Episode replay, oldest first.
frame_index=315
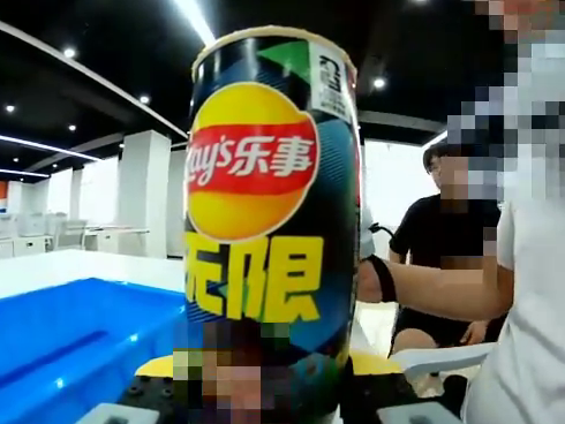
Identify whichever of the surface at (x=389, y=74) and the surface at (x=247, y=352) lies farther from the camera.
surface at (x=389, y=74)

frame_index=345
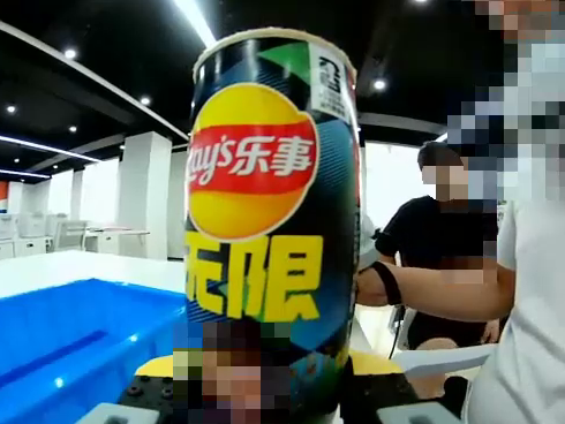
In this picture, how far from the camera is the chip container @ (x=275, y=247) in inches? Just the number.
2.6

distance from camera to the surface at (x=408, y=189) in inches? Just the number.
171.5

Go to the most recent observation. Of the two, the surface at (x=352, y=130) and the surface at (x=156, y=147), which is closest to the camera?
surface at (x=352, y=130)

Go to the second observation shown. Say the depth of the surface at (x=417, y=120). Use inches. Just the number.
141.3

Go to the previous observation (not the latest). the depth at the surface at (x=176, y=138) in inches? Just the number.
183.0

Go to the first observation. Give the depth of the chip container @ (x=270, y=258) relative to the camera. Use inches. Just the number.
2.4

